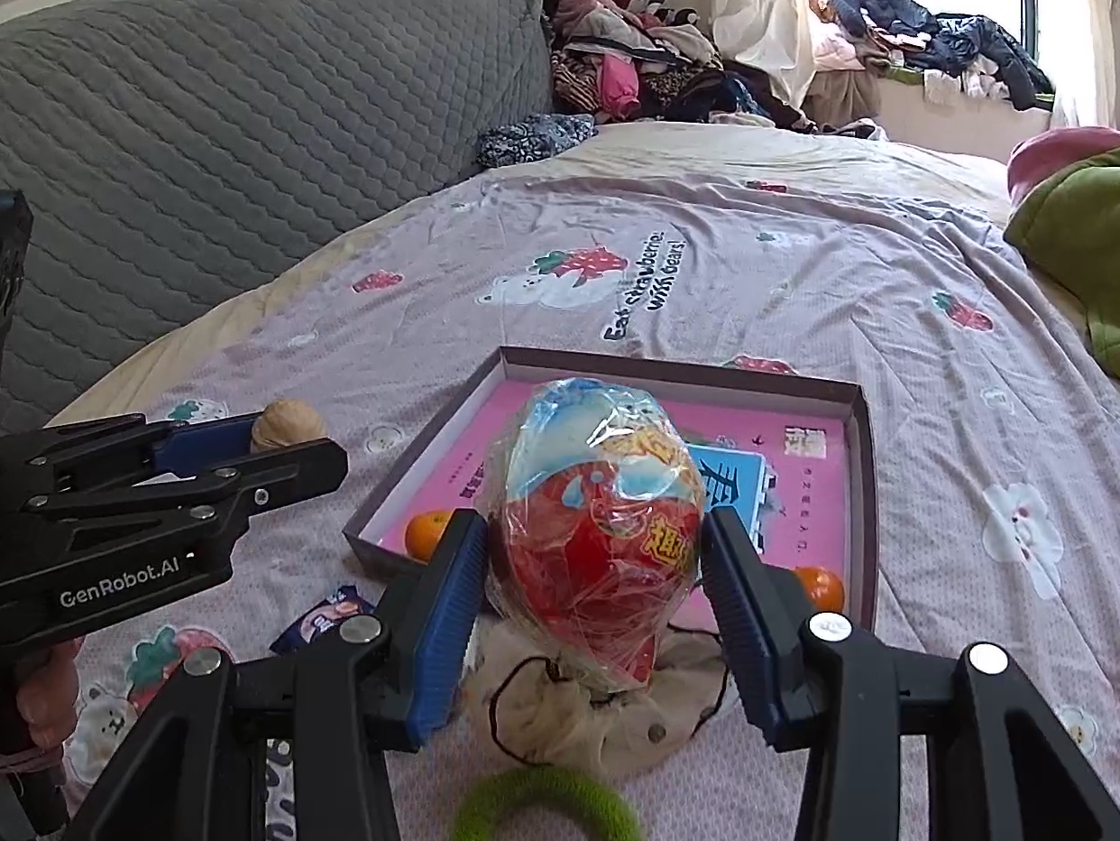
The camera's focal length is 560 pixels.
Looking at the picture, what's the actual width of the cellophane-wrapped egg toy?
A) 6.4 centimetres
B) 9.4 centimetres
C) 3.0 centimetres
D) 4.4 centimetres

D

Need the farther of the grey quilted headboard and the cellophane-wrapped egg toy from the camera.
A) the cellophane-wrapped egg toy
B) the grey quilted headboard

B

Measure the straight-line distance from the cellophane-wrapped egg toy at <590, 482> to the grey quilted headboard at <194, 132>.
A) 91.4 centimetres
B) 158.4 centimetres

A

